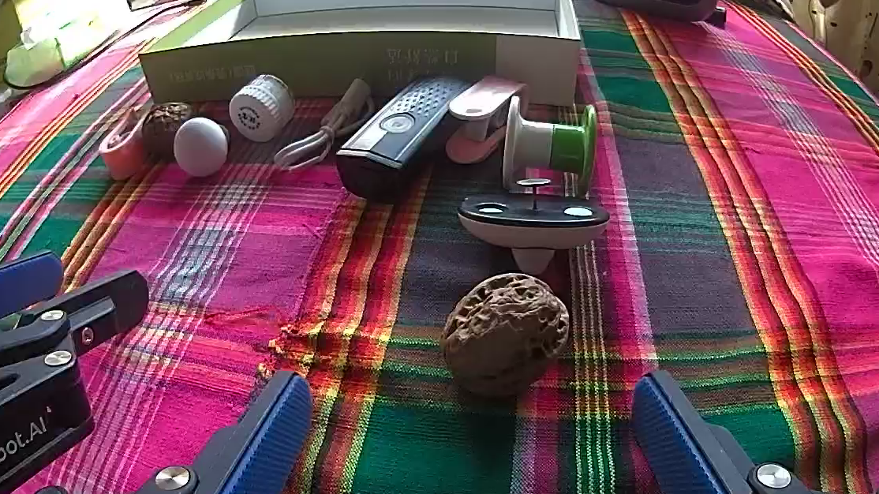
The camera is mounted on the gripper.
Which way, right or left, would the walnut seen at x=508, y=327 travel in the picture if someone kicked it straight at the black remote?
left
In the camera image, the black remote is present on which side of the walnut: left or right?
left
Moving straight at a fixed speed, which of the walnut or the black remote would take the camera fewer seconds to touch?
the walnut
